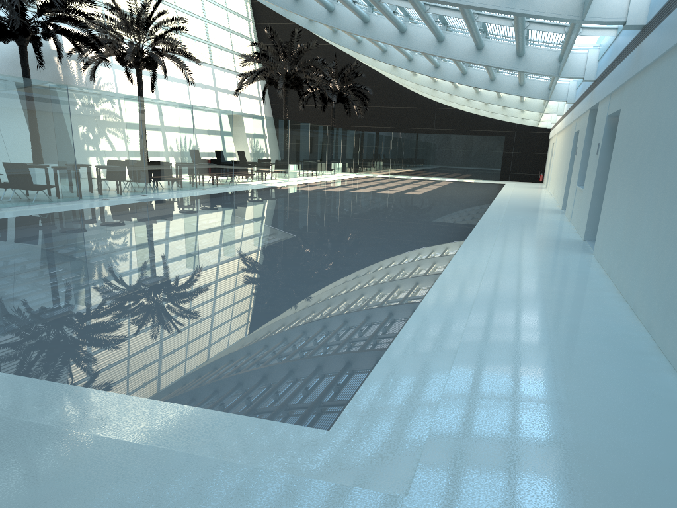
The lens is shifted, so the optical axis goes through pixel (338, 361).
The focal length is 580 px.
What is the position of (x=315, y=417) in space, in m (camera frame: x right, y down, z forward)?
(-0.14, 0.34, 3.49)

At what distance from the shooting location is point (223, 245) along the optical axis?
9.25 m

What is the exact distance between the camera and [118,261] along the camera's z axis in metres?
7.69

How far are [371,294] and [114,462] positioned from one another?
4205 mm

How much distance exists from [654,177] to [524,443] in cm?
435

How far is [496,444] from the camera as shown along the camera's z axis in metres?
3.16

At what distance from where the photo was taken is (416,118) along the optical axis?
37671 millimetres

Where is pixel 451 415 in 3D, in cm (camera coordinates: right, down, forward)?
(69, 33, 348)

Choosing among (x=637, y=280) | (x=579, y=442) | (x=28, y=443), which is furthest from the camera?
(x=637, y=280)

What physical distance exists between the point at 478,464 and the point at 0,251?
7677 millimetres

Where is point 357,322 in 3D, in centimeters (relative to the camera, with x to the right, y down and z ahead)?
(18, -37, 545)

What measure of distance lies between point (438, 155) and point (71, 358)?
1419 inches

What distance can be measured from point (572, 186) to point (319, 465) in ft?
48.6

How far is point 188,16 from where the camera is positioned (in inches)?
1215

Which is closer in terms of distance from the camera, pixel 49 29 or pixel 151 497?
pixel 151 497

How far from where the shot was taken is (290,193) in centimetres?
2028

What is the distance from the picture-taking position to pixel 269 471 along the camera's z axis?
110 inches

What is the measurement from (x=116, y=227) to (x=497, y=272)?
7.01 meters

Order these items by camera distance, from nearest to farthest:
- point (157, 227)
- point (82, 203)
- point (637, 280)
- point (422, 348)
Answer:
1. point (422, 348)
2. point (637, 280)
3. point (157, 227)
4. point (82, 203)

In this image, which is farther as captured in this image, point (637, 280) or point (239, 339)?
point (637, 280)

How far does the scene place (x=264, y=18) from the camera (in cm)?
3844

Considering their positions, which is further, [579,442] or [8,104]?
[8,104]

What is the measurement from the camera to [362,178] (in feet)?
110
